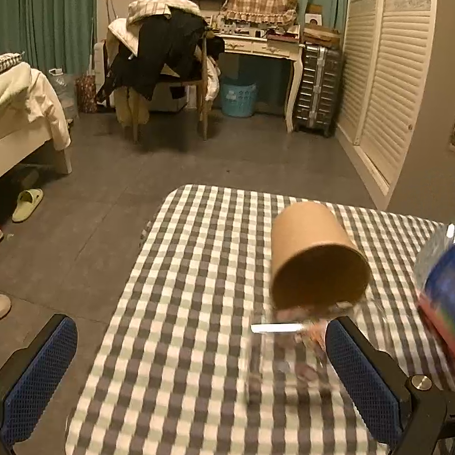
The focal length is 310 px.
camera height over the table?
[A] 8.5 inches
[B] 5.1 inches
A
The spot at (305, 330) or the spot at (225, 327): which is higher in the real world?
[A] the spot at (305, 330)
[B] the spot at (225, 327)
A
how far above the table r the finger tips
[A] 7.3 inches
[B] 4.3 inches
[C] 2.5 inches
B
